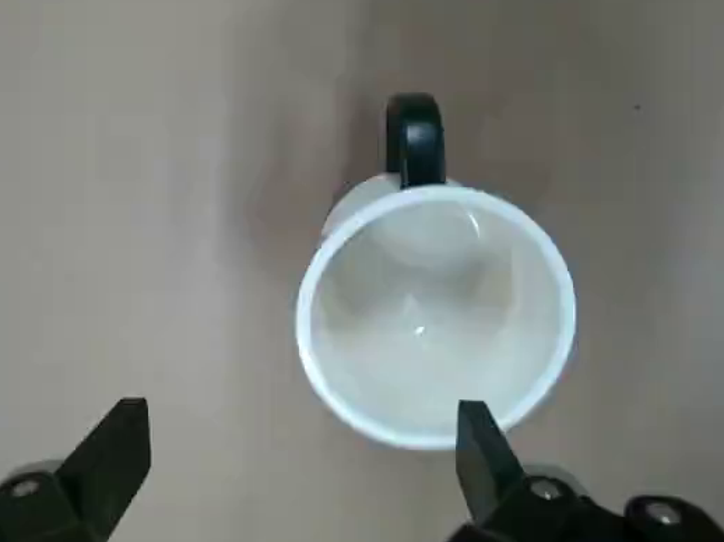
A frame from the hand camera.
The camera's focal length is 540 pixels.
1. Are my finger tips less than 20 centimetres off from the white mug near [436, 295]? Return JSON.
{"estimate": true}
